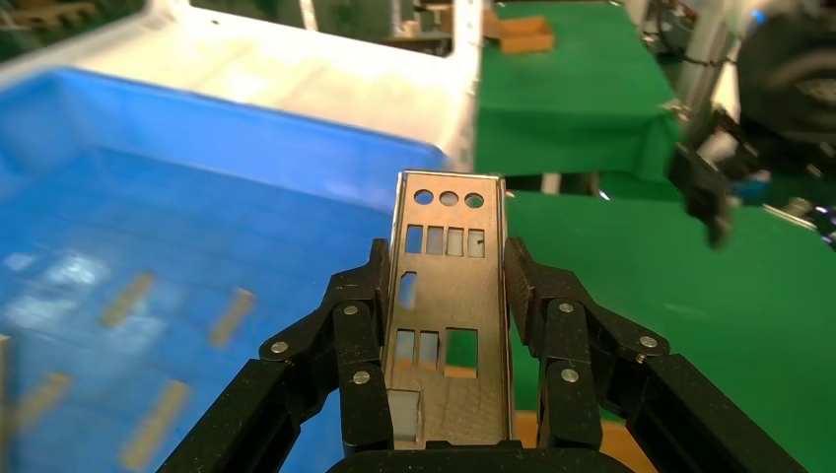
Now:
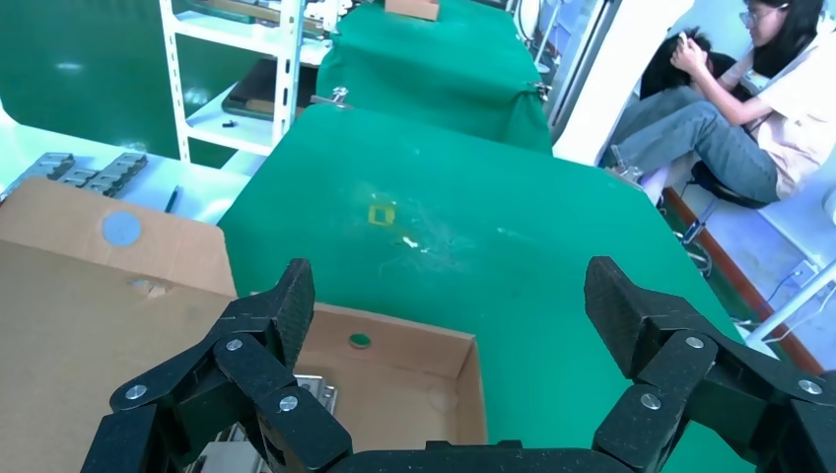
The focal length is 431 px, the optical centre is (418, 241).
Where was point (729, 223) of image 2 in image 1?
out of view
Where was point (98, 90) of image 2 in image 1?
hidden
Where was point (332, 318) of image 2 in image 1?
hidden
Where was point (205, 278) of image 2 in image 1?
hidden
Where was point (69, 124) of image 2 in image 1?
hidden
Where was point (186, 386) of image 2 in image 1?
on the gripper
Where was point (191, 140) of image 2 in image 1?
hidden
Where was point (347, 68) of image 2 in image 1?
[483, 127]
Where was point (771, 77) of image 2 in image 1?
out of view
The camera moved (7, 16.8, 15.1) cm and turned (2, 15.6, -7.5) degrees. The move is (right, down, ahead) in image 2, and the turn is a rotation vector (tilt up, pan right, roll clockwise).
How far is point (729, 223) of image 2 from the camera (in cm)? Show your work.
Match in image 1: out of view, so can't triangulate
Depth by eye ≈ 217.2 cm
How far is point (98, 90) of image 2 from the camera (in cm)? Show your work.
Match in image 1: hidden, so can't triangulate
Depth by eye ≈ 177.8 cm
